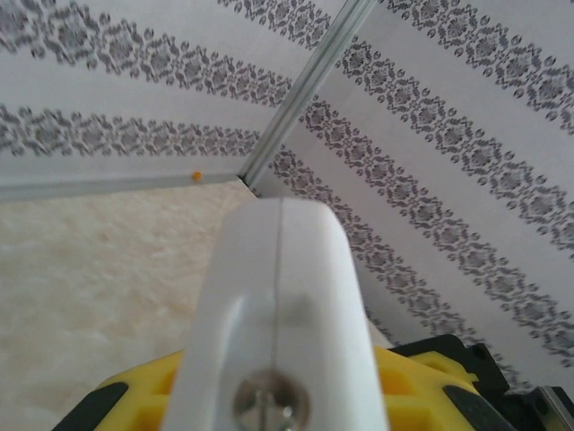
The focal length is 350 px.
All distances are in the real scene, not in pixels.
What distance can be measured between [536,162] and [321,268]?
25.12 inches

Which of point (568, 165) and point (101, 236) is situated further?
point (568, 165)

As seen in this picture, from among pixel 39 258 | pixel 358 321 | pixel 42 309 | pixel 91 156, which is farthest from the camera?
pixel 91 156

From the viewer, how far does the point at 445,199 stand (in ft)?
2.094

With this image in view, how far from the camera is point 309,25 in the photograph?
0.643 m

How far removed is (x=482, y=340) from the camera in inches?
24.92

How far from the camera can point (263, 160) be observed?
83.3 centimetres

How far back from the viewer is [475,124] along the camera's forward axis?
596 millimetres

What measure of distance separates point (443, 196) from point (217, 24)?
0.475m

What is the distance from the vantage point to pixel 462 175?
61.8 cm

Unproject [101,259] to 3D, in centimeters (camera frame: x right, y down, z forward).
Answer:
(-22.7, 5.2, 44.3)

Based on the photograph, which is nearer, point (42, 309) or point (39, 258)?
point (42, 309)

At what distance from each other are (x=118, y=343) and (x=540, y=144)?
65.9cm

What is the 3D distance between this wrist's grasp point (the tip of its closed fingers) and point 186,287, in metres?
0.418

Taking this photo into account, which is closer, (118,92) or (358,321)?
(358,321)

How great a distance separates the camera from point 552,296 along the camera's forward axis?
567 millimetres

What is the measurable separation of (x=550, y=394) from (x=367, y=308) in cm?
62.0

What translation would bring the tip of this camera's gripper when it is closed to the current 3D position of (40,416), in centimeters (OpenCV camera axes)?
(-20.5, 13.4, 20.4)

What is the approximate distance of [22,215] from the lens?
1.398 feet

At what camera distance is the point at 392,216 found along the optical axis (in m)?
0.697

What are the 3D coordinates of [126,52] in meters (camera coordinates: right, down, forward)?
(-0.199, -0.212, 0.448)

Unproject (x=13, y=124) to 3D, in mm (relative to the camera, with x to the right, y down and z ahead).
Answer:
(-319, -112, 416)

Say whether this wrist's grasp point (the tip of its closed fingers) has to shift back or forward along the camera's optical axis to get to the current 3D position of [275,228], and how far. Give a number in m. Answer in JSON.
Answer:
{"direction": "back", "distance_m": 0.018}

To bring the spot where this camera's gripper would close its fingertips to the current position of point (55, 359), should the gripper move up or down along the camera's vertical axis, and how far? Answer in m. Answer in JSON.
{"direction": "down", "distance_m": 0.101}

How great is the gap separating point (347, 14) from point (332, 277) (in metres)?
0.734

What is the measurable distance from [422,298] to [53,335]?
606 mm

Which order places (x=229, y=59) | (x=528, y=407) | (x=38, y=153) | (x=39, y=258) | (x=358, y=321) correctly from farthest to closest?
(x=229, y=59) > (x=38, y=153) > (x=39, y=258) > (x=528, y=407) > (x=358, y=321)
